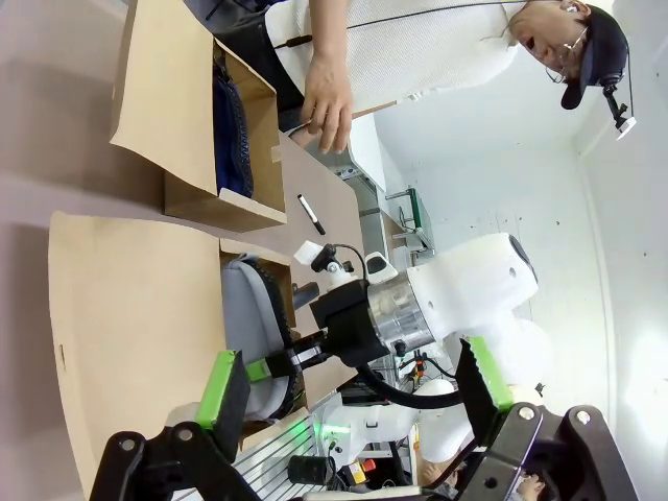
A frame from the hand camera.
the surface at (593, 148) distance from viewpoint: 9.5 feet
the surface at (192, 295) range from camera: 1.2 feet
the surface at (381, 216) observed depth: 7.0 feet
farthest of the surface at (600, 148) and the surface at (522, 145): The surface at (522, 145)
distance the surface at (192, 295) to the surface at (381, 216): 6.0 feet
the surface at (132, 486) distance to camera: 0.2 feet
Distance (the surface at (132, 486), the surface at (593, 148)): 12.9 feet
